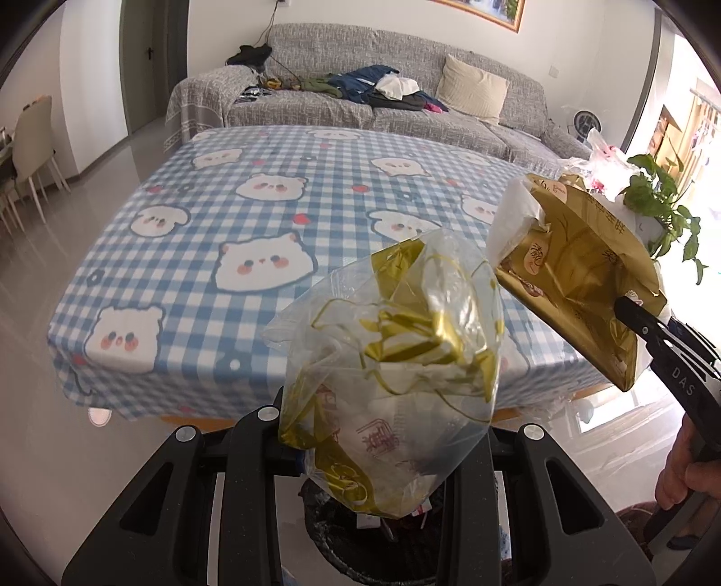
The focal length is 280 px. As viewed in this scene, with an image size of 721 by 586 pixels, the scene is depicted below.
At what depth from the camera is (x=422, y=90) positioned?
128.4 cm

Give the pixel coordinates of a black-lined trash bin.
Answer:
(376,541)

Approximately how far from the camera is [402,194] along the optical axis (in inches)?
15.56

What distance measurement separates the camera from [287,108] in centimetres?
91.3

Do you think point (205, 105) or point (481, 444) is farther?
point (205, 105)

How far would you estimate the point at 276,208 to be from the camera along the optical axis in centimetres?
33.3

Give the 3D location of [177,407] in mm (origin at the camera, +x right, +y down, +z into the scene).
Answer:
(-216, 133, 261)

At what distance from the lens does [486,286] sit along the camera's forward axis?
2.86 inches

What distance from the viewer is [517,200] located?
0.138 metres

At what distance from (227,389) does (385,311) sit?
0.630ft

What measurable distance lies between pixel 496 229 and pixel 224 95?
123.1 cm

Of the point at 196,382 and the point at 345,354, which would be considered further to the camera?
the point at 196,382

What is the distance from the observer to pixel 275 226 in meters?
0.310

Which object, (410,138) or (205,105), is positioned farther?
(205,105)

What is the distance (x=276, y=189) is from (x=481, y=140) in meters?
1.107

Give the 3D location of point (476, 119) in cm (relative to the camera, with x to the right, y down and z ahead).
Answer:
(69.5, -103.3, 127.2)

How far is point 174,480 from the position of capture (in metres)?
0.046

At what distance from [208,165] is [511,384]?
557 millimetres
